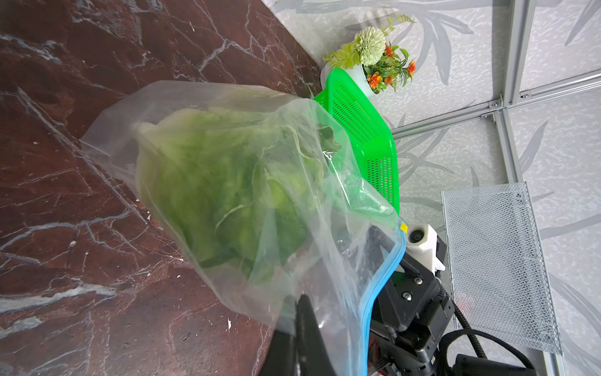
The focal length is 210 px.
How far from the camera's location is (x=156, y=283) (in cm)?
22.8

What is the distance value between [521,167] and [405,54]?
48.9 centimetres

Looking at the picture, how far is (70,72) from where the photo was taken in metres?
0.196

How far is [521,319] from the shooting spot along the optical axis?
52.0 centimetres

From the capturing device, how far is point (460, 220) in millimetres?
651

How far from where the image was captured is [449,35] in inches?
19.37

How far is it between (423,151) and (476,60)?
0.299 meters

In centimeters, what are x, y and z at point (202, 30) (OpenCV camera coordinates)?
(-13.9, -21.2, 30.4)

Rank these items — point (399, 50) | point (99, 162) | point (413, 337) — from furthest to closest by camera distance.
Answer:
1. point (399, 50)
2. point (99, 162)
3. point (413, 337)

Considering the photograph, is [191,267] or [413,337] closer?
[413,337]

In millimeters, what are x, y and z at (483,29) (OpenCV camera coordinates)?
(413, -331, 473)

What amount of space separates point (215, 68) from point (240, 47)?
73mm

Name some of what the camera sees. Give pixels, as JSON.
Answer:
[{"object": "chinese cabbages", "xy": [221, 183]}, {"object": "blue zip strip", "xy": [381, 286]}]

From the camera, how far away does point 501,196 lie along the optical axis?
0.598m

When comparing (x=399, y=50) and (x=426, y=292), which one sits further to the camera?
(x=399, y=50)

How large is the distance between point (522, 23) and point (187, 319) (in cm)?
74.9

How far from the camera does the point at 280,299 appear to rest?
0.308 ft

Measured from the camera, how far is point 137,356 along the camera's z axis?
0.209 meters
